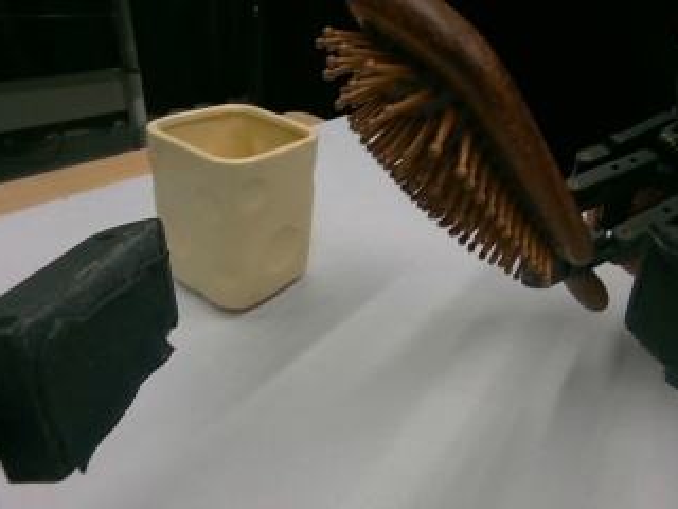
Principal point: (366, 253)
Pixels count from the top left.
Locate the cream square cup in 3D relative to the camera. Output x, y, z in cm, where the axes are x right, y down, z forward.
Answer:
-7.4, -1.3, 26.1
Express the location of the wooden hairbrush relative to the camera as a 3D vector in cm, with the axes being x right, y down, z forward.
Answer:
2.3, -5.6, 15.3
